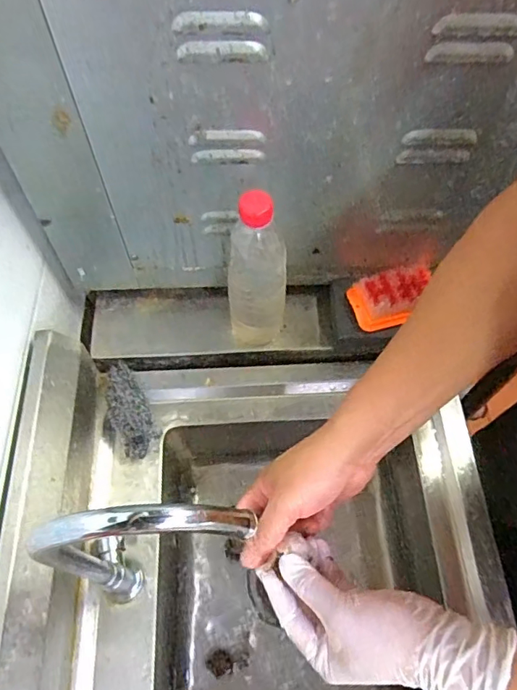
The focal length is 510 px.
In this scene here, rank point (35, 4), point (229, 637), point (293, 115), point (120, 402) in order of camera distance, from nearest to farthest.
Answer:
point (35, 4)
point (293, 115)
point (120, 402)
point (229, 637)

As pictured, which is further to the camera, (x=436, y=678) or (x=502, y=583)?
(x=502, y=583)

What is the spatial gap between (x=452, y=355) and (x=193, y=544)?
1.538 ft

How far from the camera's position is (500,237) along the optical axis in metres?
0.385

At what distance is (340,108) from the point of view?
459mm

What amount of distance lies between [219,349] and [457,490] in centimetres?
34.1

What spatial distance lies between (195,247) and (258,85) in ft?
0.702

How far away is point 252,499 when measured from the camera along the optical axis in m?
0.455

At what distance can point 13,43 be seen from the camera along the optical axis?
40.1cm

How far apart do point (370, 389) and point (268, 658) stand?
434 millimetres

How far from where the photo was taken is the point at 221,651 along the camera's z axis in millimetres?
646

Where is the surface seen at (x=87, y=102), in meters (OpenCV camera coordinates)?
(-0.145, -0.205, 0.449)

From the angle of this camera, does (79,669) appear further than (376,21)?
Yes

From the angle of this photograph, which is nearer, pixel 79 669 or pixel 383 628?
pixel 383 628

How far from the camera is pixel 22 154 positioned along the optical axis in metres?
0.489

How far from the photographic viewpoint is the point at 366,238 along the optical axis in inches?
23.73

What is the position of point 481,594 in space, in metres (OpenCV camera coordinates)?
(0.242, 0.271, 0.528)

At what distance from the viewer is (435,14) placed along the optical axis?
39.3 centimetres

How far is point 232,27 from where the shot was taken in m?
0.398

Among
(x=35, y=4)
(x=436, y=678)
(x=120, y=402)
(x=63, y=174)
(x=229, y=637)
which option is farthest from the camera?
(x=229, y=637)

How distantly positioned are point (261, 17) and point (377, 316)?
1.080 ft

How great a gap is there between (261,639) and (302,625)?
29.1cm

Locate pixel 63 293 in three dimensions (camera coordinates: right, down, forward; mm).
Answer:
(-255, -66, 682)
